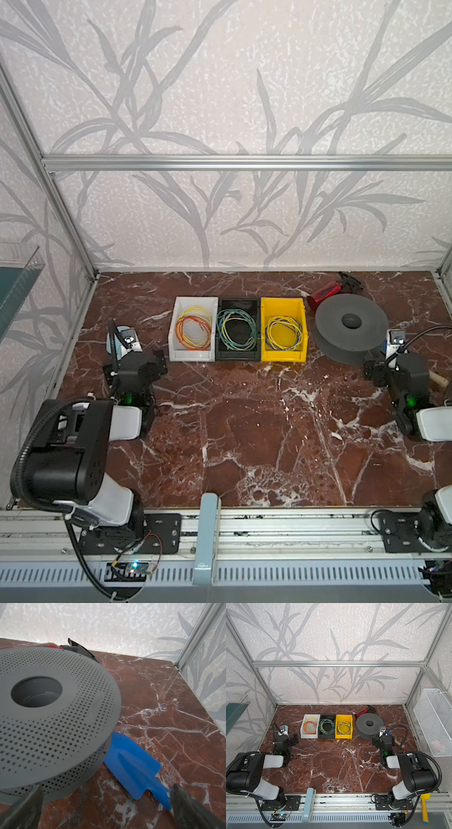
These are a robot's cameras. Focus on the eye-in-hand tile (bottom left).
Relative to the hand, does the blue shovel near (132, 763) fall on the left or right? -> right
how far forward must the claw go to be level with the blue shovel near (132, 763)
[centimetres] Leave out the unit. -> 6.8
